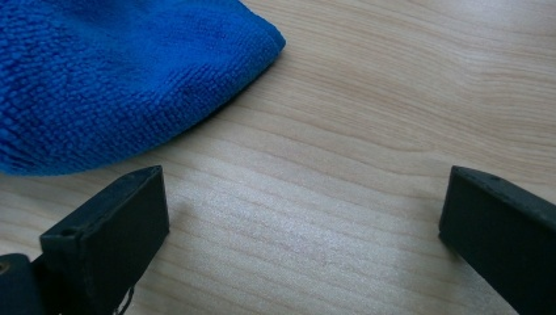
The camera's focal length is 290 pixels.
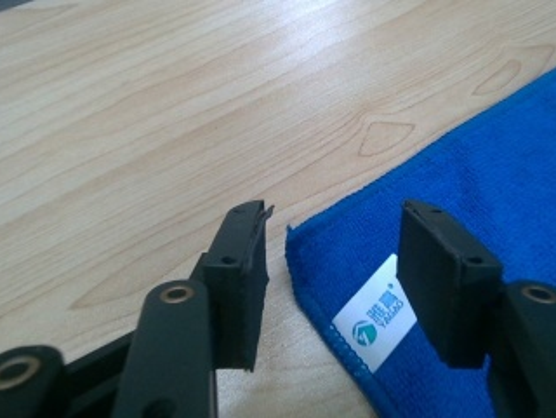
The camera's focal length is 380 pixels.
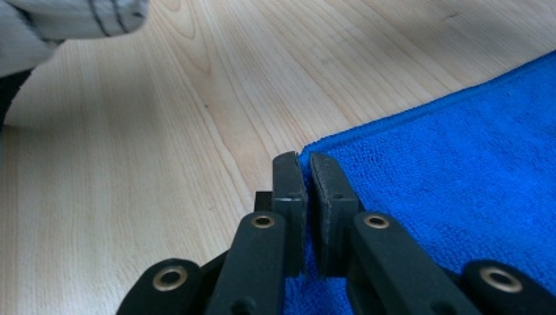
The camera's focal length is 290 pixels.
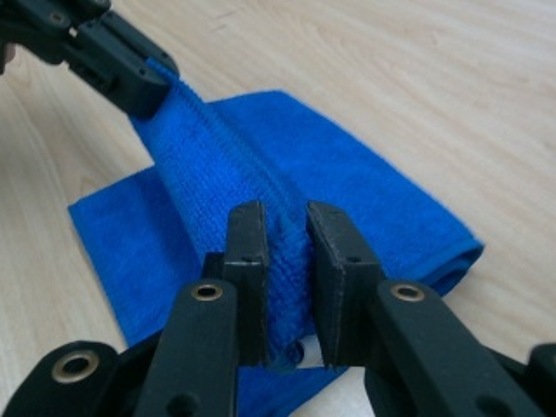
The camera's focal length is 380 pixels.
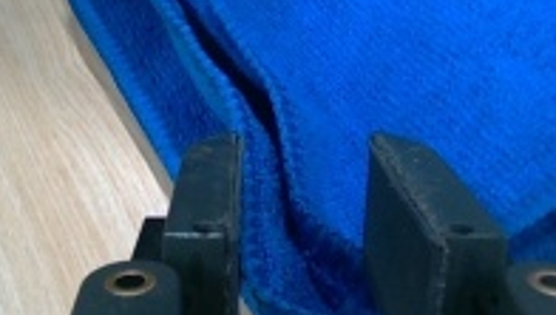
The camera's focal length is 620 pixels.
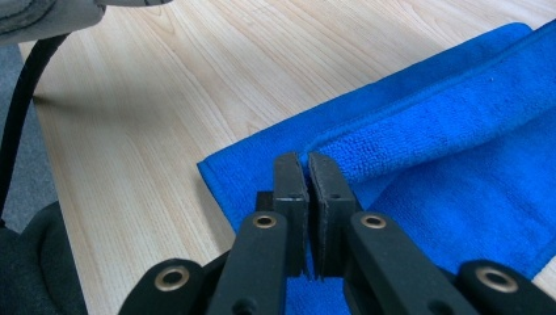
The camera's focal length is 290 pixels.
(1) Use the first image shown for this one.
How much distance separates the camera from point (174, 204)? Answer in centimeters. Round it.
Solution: 10
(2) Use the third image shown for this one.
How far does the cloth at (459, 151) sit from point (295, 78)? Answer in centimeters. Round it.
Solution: 10
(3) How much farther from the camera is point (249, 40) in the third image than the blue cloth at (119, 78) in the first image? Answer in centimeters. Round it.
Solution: 11
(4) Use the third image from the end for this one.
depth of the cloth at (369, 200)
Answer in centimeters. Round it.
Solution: 18
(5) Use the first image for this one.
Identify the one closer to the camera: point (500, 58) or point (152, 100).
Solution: point (152, 100)
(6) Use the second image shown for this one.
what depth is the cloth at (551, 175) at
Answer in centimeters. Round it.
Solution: 15
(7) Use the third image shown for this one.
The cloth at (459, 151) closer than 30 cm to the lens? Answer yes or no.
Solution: Yes
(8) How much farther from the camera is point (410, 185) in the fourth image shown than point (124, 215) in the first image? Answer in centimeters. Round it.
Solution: 13
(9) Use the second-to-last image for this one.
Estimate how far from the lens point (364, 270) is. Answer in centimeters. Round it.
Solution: 10
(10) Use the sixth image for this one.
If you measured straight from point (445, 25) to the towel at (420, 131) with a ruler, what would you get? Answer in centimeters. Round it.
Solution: 22
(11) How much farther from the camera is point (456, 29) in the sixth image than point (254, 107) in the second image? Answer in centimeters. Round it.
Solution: 10
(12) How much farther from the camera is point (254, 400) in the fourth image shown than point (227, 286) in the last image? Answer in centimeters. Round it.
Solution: 9
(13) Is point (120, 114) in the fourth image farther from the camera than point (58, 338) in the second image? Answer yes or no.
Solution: Yes
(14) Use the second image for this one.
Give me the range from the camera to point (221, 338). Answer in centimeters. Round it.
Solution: 8
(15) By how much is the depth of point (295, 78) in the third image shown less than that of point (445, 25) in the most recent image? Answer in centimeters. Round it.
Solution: 11
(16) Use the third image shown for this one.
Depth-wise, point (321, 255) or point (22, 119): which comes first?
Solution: point (321, 255)
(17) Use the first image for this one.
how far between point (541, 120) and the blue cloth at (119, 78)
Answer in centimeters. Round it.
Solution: 16
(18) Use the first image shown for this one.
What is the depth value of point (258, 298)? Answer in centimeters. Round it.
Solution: 9
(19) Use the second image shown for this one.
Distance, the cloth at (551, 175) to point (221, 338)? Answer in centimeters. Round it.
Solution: 16
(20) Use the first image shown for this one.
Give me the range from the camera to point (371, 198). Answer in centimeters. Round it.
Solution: 10
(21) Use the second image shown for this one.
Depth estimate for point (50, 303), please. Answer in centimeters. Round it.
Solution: 14
